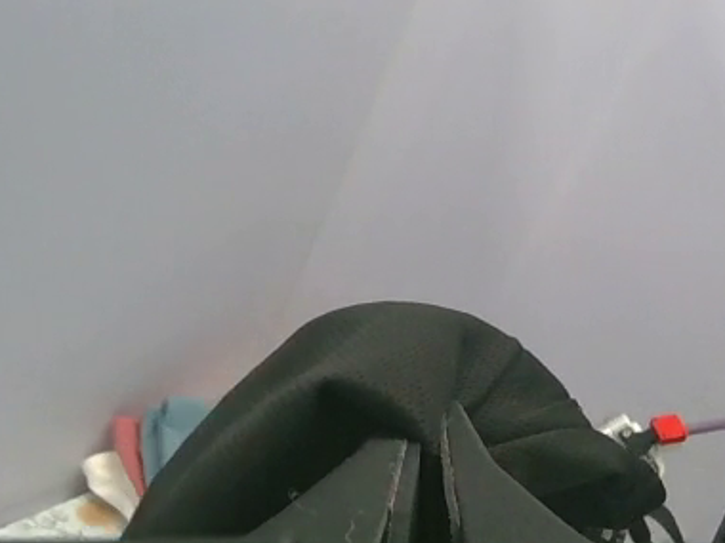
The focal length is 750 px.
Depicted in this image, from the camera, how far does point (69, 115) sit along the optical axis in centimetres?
59.1

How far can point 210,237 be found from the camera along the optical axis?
79.1cm

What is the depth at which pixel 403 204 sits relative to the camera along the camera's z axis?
868 millimetres

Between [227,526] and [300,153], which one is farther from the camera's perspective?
[300,153]

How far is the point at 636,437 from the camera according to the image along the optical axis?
44.9 centimetres

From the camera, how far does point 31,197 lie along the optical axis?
0.604m

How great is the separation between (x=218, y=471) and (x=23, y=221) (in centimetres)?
53.8

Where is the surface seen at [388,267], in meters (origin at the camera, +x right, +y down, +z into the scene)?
(0.032, -0.004, 0.887)

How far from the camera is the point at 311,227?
0.927 m

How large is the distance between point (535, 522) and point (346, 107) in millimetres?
802

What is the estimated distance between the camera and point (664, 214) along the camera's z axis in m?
0.708

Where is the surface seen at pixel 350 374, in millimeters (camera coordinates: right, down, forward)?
(-2, 18, 132)

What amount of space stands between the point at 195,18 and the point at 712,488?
64.7 cm

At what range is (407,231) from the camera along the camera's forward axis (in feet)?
2.850

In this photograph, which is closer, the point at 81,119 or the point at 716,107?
the point at 81,119

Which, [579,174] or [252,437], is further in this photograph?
[579,174]

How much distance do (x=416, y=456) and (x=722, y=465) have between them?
27.96 inches

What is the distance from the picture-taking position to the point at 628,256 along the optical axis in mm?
731

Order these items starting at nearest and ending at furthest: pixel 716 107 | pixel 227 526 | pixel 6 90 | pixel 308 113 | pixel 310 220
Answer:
pixel 227 526
pixel 6 90
pixel 716 107
pixel 308 113
pixel 310 220

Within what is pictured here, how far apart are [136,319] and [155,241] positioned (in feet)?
0.292

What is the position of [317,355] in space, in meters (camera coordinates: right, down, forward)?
(-0.008, 0.016, 0.140)

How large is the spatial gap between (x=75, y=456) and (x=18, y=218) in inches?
11.93

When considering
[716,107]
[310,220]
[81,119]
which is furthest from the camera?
[310,220]
